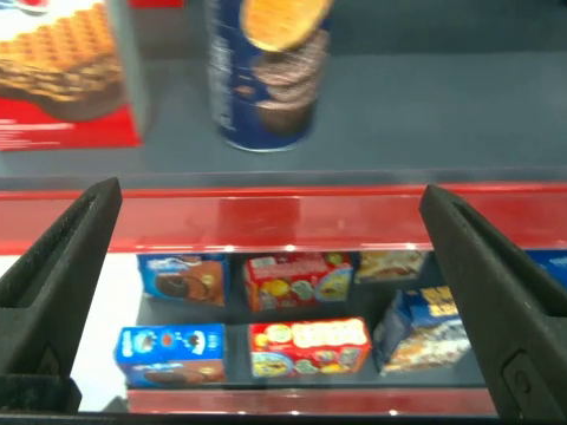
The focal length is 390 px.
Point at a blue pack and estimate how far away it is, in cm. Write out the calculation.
Pixel: (170, 355)
Edges: (115, 357), (223, 354)
Size in the image = √((223 − 115)² + (357 − 354)²) = 108 px
True size ≈ 13.2 cm
Depth = focal length × true size ÷ size in the image = 390 × 13.2 ÷ 108 = 47.7 cm
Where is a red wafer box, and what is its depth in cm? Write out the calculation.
Pixel: (317, 347)
Edges: (251, 351), (370, 344)
Size in the image = √((370 − 251)² + (351 − 344)²) = 119 px
True size ≈ 14.5 cm
Depth = focal length × true size ÷ size in the image = 390 × 14.5 ÷ 119 = 47.5 cm
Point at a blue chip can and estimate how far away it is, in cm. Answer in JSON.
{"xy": [265, 83], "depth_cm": 20.0}
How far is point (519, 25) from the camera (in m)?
0.326
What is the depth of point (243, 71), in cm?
19.8
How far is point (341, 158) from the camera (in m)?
0.225
